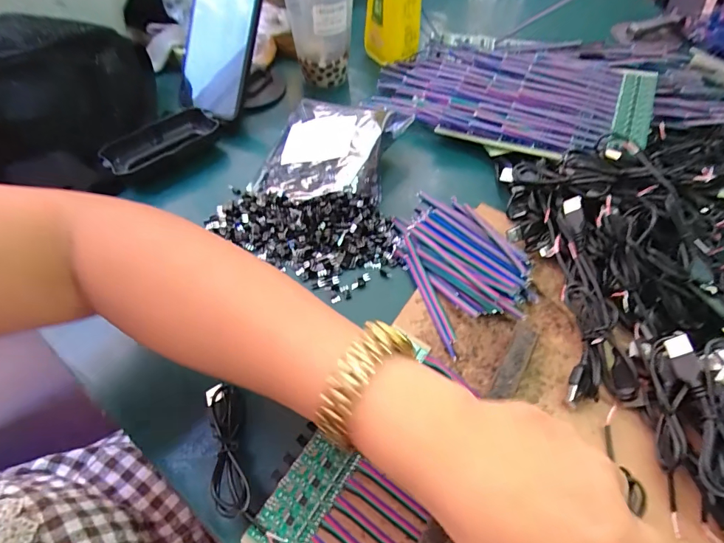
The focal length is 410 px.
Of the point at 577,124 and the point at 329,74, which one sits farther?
the point at 329,74

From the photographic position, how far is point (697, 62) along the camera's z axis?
0.489 metres

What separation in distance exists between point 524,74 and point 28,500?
59.5 centimetres

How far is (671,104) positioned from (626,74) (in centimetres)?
6.0

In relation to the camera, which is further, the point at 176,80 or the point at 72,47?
the point at 176,80

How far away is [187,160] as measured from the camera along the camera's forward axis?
0.407 m

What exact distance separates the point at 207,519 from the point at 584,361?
267 millimetres

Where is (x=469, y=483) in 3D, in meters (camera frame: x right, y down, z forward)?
(0.043, 0.086, 0.167)

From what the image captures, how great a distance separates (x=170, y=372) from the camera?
0.312 metres

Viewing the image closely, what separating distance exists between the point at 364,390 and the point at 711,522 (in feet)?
0.696

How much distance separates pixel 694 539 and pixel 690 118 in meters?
0.384

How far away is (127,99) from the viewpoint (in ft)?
1.507

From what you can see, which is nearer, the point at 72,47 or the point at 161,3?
the point at 72,47

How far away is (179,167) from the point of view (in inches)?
16.07

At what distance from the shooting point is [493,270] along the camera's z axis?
0.325 m

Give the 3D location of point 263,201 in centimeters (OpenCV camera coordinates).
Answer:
(-8.8, -6.3, 37.0)

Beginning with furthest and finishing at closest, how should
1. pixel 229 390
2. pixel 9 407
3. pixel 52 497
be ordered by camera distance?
pixel 9 407 > pixel 52 497 > pixel 229 390

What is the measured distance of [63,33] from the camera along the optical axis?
0.381 meters

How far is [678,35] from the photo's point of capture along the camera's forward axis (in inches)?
22.11

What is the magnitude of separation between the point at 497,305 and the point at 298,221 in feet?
0.587

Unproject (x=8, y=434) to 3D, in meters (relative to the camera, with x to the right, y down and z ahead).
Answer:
(-0.601, 0.277, 0.705)

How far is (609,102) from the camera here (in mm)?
422

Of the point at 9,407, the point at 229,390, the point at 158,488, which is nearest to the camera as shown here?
the point at 229,390
